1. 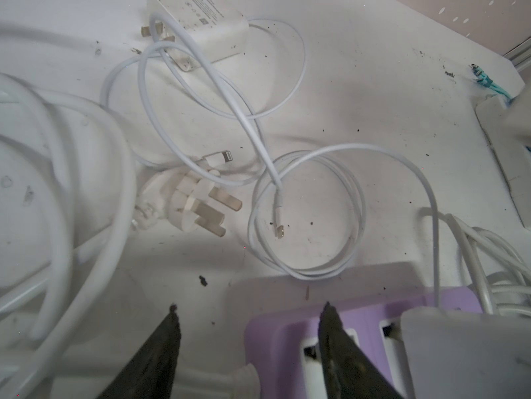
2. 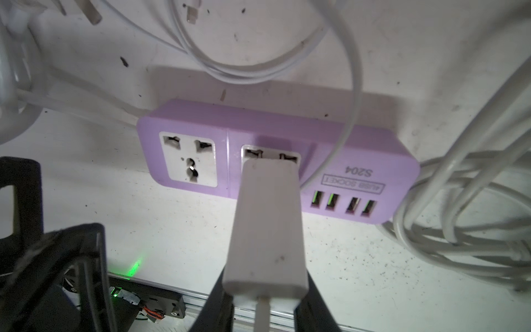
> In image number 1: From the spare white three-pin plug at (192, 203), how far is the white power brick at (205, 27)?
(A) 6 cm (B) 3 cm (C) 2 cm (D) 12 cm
D
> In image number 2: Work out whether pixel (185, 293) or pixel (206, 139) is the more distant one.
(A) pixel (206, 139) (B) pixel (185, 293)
B
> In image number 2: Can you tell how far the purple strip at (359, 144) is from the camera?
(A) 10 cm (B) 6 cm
A
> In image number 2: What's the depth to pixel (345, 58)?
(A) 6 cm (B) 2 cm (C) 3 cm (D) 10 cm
D
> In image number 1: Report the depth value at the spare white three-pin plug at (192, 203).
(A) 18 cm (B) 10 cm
B
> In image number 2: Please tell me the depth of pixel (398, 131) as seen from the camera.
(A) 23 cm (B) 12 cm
B
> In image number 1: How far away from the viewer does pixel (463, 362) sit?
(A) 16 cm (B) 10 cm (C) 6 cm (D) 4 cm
B
